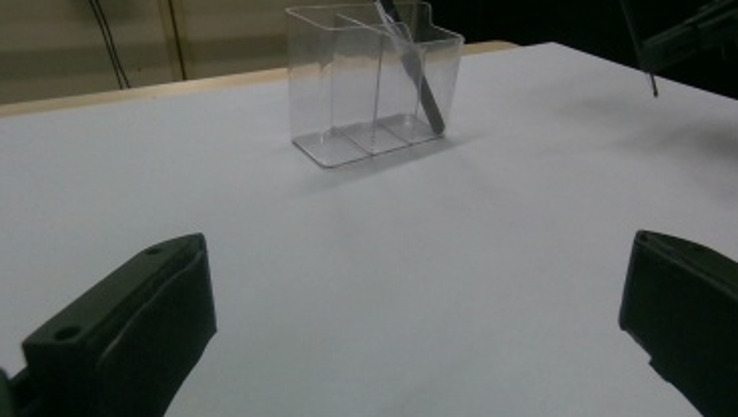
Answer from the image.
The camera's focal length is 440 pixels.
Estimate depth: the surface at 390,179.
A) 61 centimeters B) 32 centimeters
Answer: B
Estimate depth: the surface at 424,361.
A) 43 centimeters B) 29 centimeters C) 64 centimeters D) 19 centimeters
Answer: D
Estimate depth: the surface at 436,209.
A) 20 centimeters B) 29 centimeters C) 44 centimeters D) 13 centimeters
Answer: B
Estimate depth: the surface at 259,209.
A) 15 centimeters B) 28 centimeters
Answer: B
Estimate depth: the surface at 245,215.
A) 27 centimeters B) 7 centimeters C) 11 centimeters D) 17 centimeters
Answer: A
